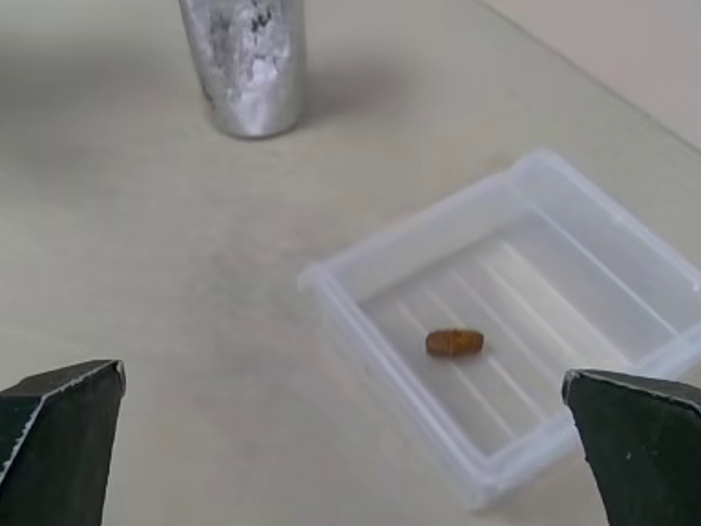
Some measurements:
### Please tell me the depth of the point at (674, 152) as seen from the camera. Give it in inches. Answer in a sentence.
From the viewpoint of this photo, the point at (674, 152) is 13.9 in away.

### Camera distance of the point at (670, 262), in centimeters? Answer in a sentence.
Relative to the camera, the point at (670, 262) sits at a depth of 28.8 cm.

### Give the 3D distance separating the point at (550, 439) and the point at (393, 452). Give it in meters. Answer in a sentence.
The actual distance between the point at (550, 439) and the point at (393, 452) is close to 0.054 m.

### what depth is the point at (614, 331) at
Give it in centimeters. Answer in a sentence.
Seen from the camera, the point at (614, 331) lies at a depth of 28.7 cm.

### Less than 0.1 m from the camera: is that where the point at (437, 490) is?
No

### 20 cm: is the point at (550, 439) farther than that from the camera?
Yes

